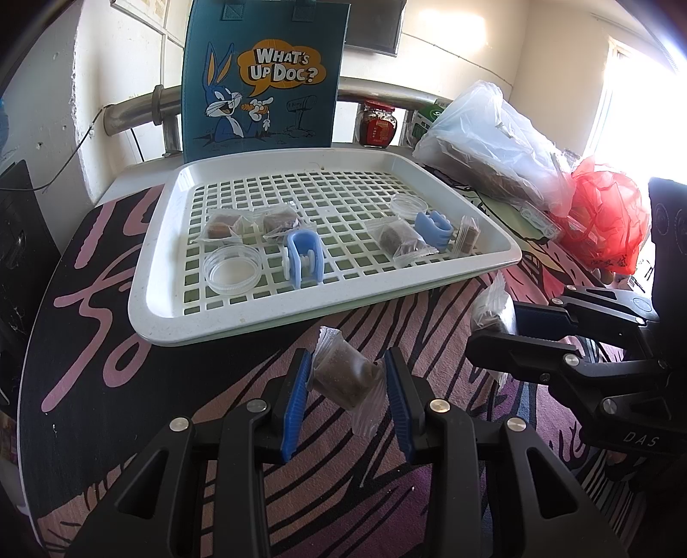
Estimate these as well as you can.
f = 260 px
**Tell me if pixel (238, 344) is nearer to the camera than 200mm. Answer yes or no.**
Yes

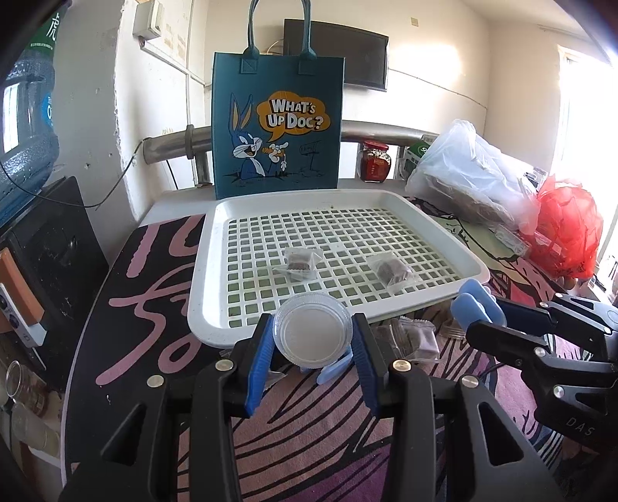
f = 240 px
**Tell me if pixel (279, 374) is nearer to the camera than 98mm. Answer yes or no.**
No

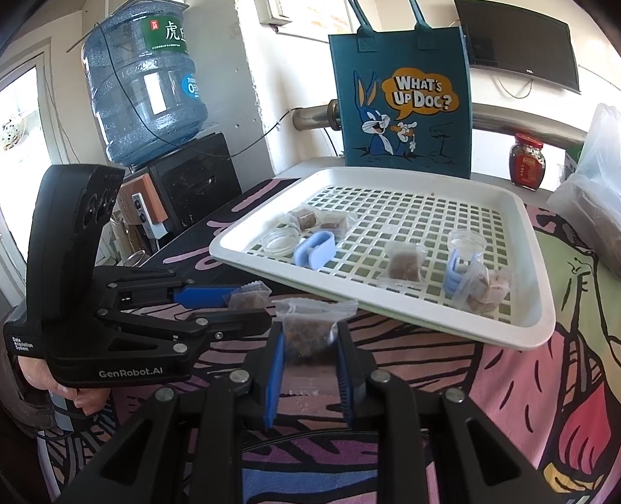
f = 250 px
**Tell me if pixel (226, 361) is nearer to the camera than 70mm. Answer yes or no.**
No

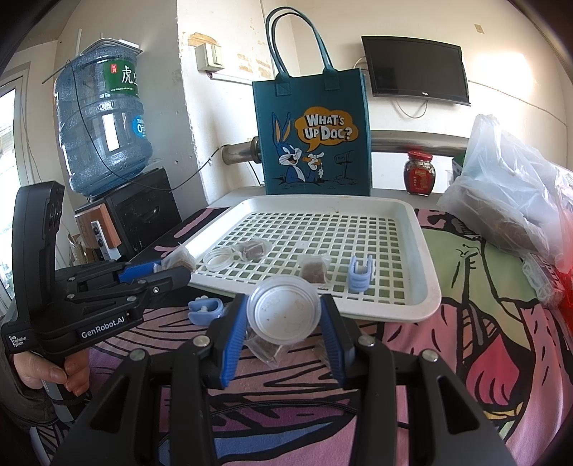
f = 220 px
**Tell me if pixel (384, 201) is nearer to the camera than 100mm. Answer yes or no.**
No

